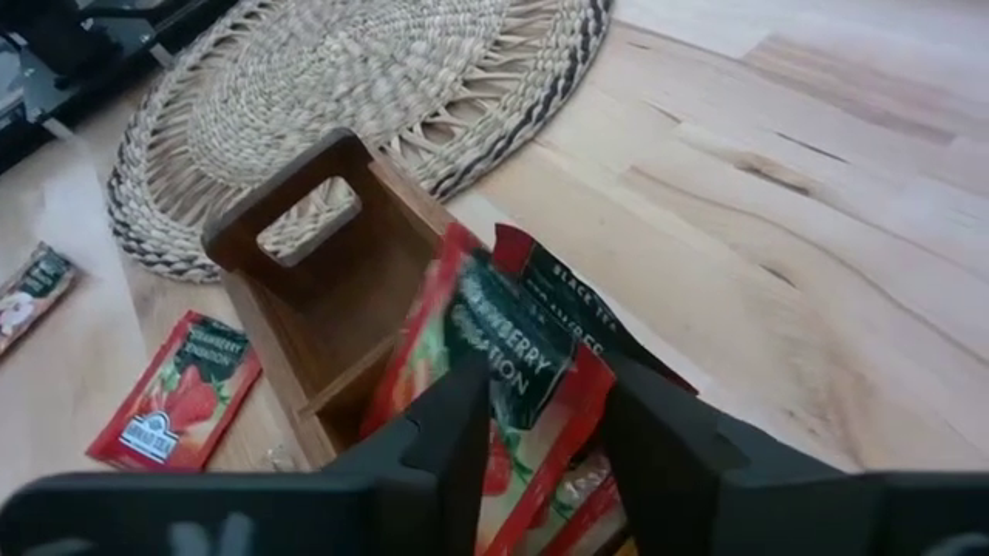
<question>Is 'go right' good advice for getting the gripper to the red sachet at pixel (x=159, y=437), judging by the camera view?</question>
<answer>no</answer>
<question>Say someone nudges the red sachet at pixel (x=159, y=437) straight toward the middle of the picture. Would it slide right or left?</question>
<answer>right</answer>
